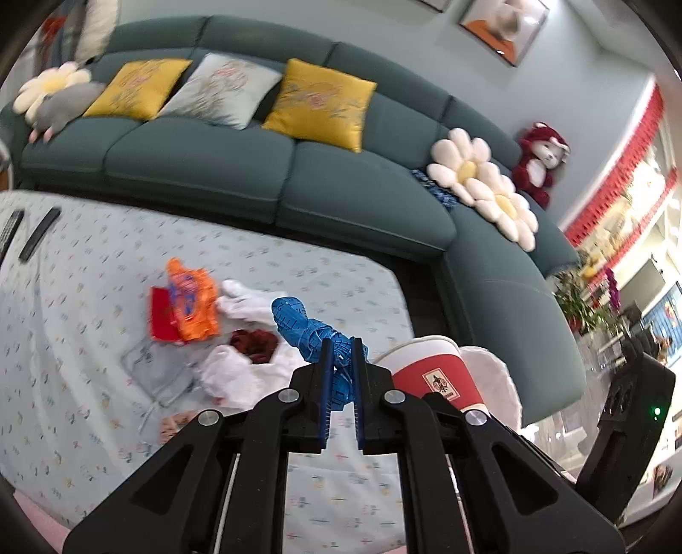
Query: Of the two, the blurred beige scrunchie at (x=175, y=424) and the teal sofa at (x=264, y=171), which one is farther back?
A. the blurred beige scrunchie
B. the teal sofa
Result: B
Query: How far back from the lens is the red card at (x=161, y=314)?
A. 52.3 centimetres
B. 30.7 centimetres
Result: B
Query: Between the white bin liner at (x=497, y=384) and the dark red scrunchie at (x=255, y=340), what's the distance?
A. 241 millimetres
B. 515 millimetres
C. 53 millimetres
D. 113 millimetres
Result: B
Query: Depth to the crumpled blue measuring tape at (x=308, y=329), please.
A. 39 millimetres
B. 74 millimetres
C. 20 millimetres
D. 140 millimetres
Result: D
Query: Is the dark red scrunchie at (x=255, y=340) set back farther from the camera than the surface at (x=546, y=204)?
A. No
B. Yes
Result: A
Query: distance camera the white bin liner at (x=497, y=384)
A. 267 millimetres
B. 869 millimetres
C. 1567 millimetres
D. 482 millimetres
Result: D
